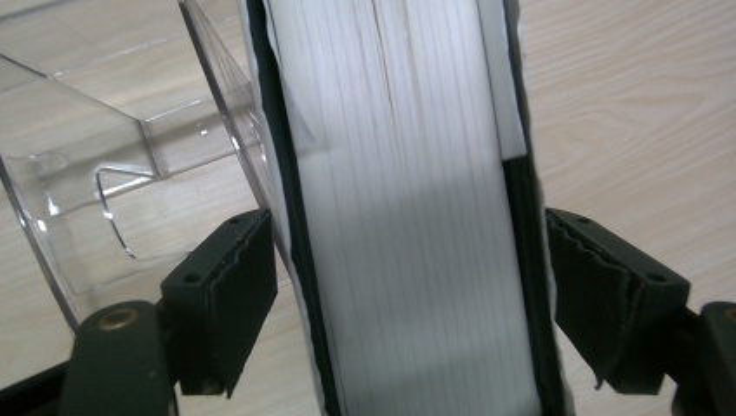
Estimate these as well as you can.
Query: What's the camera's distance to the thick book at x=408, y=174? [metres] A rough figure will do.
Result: 0.09 metres
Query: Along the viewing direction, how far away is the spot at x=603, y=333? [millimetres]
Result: 75 millimetres
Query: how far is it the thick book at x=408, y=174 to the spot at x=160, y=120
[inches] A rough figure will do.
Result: 9 inches
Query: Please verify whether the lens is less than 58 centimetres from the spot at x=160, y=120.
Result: yes
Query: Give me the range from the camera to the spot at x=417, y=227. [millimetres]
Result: 91 millimetres
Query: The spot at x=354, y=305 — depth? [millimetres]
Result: 91 millimetres
